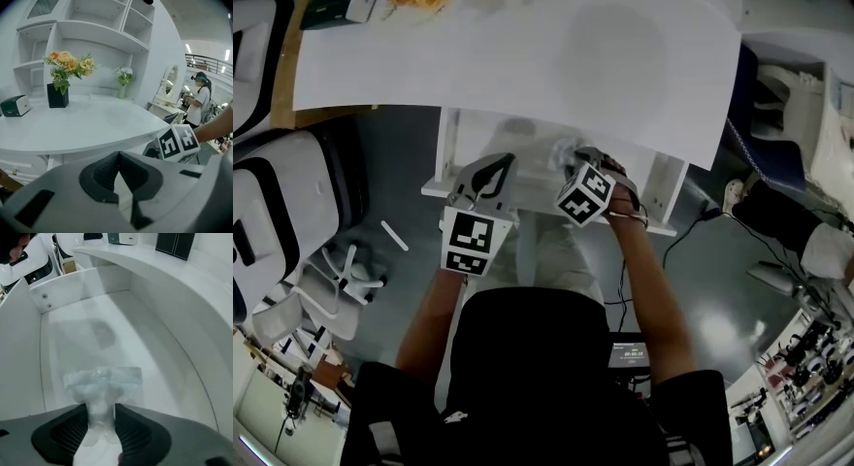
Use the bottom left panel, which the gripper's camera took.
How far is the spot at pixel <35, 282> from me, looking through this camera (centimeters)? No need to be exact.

57cm

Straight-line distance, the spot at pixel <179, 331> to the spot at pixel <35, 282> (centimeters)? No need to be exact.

111cm

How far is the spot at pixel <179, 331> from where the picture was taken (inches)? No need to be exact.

7in

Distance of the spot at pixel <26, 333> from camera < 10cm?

no

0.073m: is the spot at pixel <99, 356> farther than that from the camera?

yes

